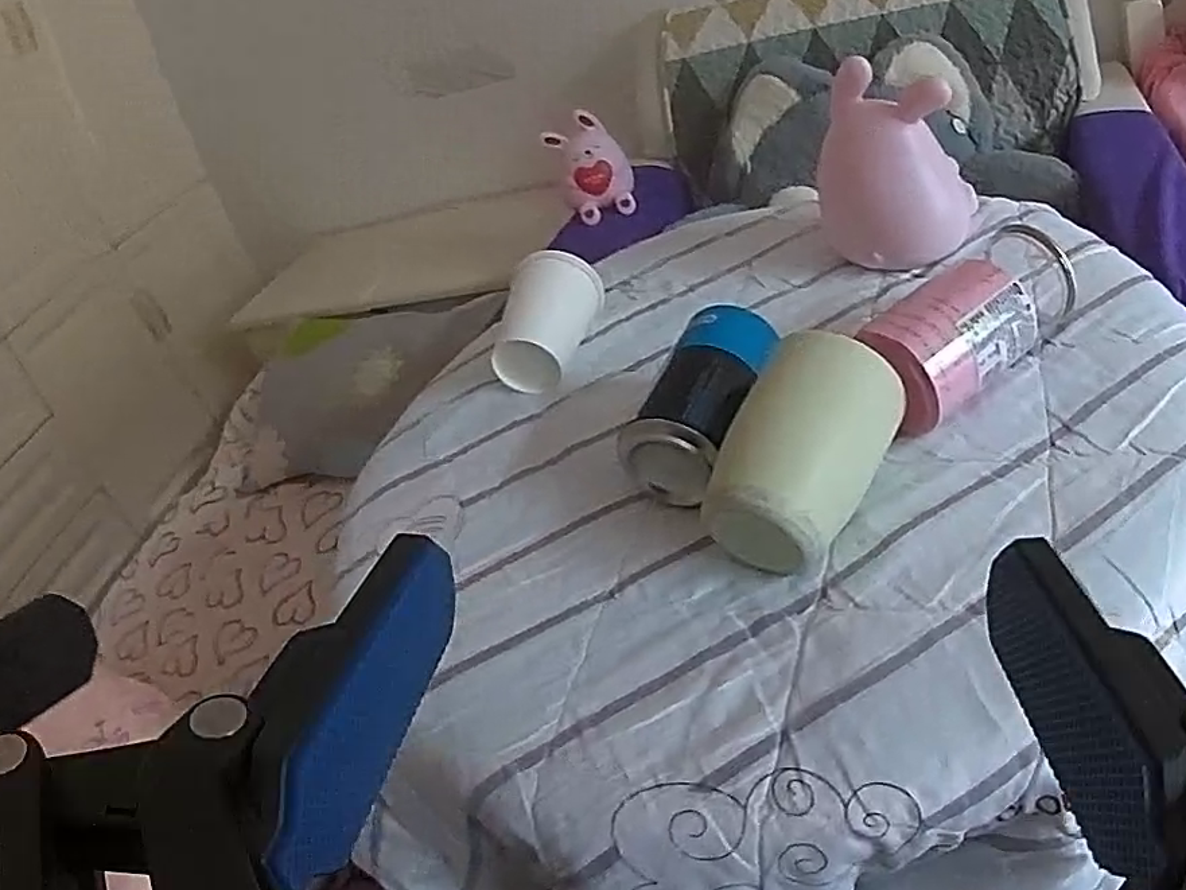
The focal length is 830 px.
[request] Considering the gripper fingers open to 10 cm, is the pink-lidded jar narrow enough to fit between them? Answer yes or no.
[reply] yes
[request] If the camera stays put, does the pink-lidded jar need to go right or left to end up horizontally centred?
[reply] left
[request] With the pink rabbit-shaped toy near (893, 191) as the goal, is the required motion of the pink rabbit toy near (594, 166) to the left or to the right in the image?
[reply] right
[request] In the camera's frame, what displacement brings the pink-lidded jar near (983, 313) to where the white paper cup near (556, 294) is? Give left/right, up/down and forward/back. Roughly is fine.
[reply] left: 26 cm, then up: 2 cm, then forward: 17 cm
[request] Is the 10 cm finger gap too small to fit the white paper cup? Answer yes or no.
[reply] no
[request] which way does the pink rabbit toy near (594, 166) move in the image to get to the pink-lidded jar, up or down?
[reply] down
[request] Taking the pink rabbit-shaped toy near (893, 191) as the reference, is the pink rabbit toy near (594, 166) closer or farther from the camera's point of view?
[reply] farther
